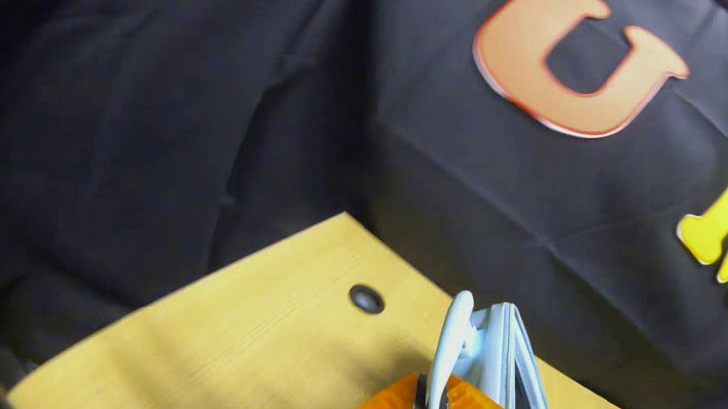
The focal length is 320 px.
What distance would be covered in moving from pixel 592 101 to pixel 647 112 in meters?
0.086

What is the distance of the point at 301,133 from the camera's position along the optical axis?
519 millimetres

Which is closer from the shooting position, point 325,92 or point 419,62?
point 419,62

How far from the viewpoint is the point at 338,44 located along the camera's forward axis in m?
0.440

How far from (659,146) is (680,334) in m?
0.363

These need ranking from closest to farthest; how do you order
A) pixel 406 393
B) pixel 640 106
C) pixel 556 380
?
1. pixel 406 393
2. pixel 640 106
3. pixel 556 380

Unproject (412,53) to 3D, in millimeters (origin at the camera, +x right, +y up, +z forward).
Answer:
(57, 254, 413)

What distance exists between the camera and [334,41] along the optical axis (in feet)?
1.433

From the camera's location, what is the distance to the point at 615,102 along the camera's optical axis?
30.1 centimetres

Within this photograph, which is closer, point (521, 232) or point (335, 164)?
point (521, 232)

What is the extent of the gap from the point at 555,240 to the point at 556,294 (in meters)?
0.097

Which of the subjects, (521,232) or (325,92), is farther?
(325,92)

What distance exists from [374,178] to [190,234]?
1.211 feet

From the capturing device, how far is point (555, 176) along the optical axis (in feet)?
1.176

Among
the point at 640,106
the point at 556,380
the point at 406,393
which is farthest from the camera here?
the point at 556,380

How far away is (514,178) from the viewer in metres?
0.385

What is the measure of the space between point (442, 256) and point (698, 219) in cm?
40.6

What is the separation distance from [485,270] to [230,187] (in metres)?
0.517

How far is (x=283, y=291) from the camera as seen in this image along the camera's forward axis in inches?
12.47

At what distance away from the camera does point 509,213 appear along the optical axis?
395mm

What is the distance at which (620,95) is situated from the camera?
0.295m

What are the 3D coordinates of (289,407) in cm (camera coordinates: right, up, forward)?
(-7.2, -17.7, 19.9)

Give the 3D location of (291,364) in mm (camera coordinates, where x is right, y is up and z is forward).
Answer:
(-72, -153, 239)
